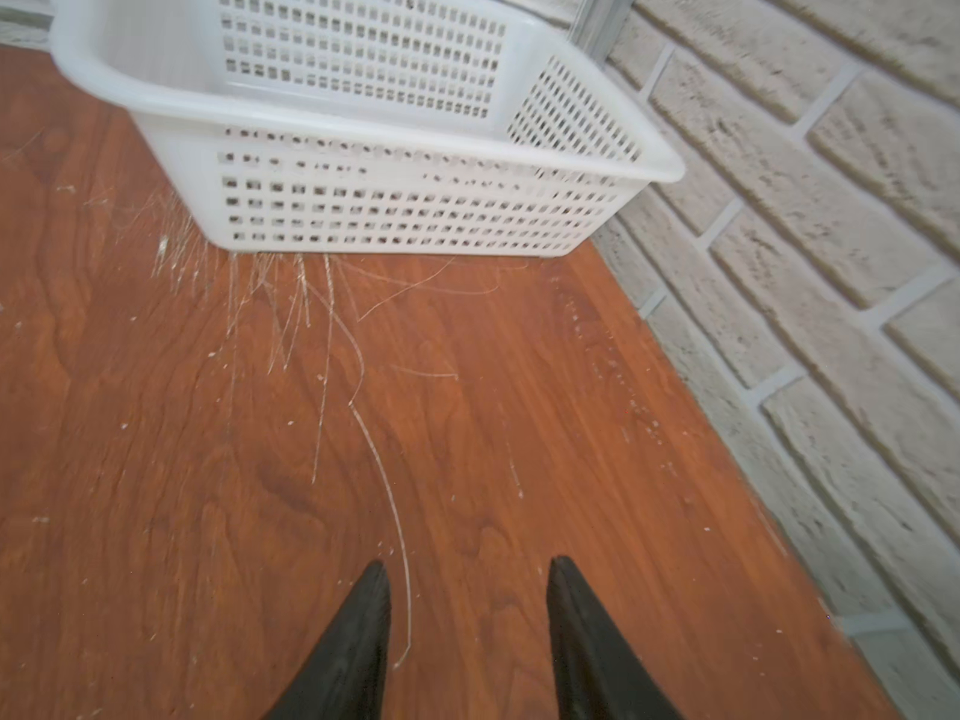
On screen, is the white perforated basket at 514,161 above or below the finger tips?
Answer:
above
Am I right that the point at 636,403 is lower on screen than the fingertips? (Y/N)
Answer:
N
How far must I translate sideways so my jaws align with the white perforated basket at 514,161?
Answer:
right by 2.4 centimeters
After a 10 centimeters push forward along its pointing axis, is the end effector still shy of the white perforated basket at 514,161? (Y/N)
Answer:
Y
